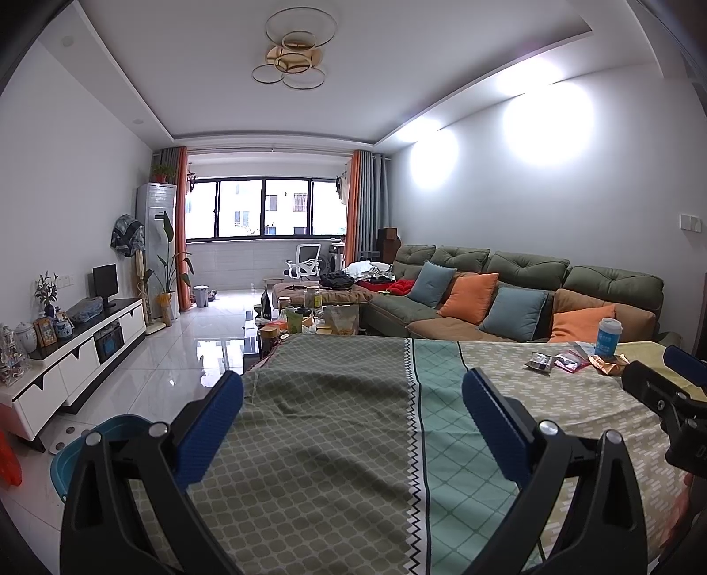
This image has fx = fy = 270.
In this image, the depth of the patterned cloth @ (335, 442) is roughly 8.3 in.
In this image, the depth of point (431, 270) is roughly 88.8 in.
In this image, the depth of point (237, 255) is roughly 171.5 in.
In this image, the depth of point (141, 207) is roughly 91.2 in.
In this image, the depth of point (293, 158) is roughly 152.3 in.
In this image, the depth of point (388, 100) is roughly 86.1 in.
